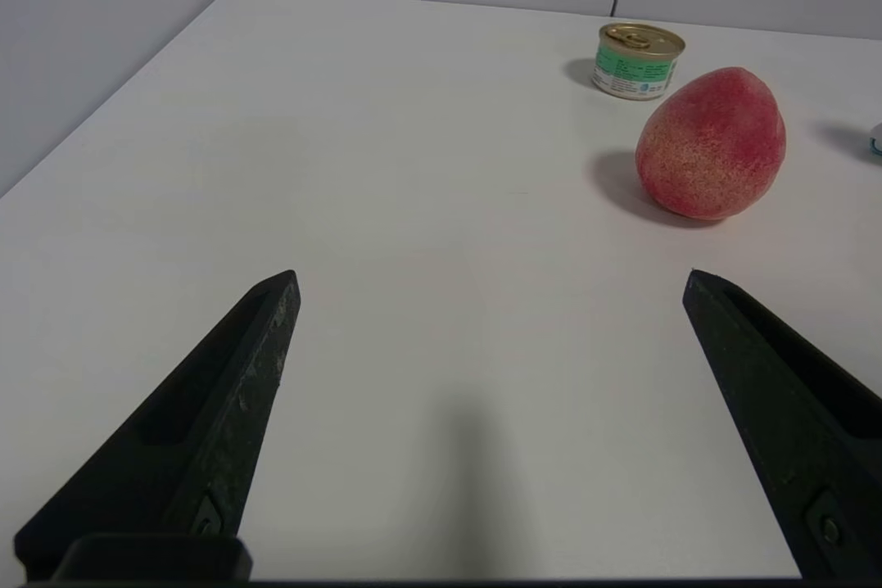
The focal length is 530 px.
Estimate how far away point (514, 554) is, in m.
0.17
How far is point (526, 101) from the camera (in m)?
0.39
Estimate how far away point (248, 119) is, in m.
0.35
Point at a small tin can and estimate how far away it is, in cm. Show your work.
Location: (637, 58)
Edge pixels: (595, 55), (674, 67)
Apparent size = √((674 − 595)² + (67 − 55)²) = 80 px
Real size ≈ 6.0 cm
Depth = focal length × real size ÷ apparent size = 530 × 6.0 ÷ 80 = 39.8 cm
